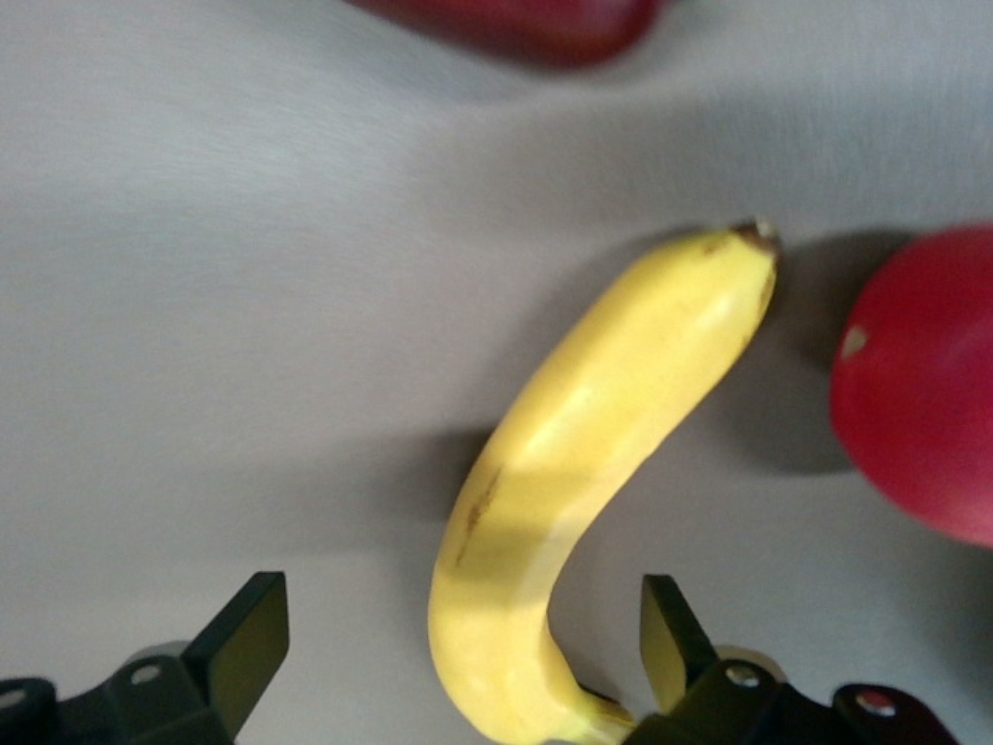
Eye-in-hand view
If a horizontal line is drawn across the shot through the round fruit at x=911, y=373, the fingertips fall below it.
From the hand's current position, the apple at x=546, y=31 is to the right.
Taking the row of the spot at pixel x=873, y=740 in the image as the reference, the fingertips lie above it.
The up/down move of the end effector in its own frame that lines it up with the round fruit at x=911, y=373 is 6.6 centimetres up.
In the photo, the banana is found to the right of the gripper.
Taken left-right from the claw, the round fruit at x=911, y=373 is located 9.9 centimetres to the right.
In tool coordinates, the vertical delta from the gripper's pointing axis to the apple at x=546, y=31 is 13.7 centimetres up.
